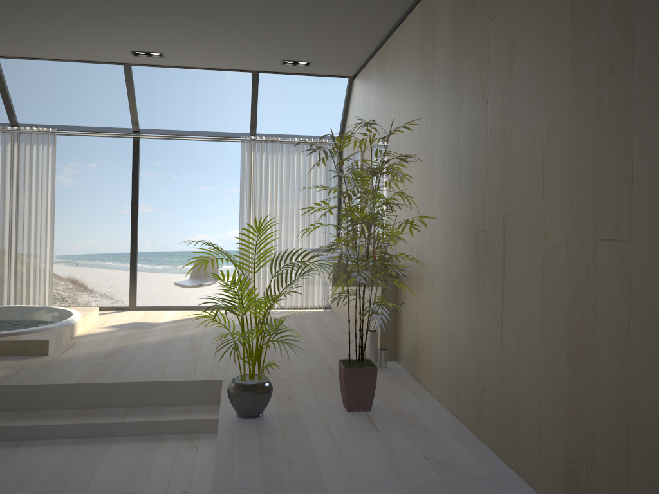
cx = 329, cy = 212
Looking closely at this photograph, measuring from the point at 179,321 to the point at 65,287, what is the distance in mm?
11064

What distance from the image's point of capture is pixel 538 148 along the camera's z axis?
2.44 metres

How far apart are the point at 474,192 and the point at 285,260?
3.73 ft

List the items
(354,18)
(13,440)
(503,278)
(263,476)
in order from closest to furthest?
1. (263,476)
2. (503,278)
3. (13,440)
4. (354,18)

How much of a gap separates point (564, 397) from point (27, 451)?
9.80 feet

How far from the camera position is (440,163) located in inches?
143

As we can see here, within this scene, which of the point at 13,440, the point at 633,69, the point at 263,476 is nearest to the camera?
the point at 633,69

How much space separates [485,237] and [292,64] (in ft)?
12.2

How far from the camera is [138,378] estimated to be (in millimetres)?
3952

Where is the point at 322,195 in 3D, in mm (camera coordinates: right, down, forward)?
(-91, -208, 6980)

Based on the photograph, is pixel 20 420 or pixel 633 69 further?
pixel 20 420

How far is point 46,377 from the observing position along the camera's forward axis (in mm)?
3945

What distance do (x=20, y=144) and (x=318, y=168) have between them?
342cm

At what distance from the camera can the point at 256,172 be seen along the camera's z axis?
685cm

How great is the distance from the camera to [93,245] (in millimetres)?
15973

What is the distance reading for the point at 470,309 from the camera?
3134 millimetres

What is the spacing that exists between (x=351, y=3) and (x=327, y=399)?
2843 millimetres

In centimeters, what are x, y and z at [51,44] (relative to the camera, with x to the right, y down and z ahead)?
(-266, -162, 545)

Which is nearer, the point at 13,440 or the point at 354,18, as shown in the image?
the point at 13,440

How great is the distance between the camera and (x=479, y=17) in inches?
121

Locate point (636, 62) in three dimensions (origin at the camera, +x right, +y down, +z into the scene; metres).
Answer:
(1.00, -0.49, 1.85)

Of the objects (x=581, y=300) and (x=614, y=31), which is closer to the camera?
(x=614, y=31)

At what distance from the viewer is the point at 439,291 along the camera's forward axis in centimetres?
361
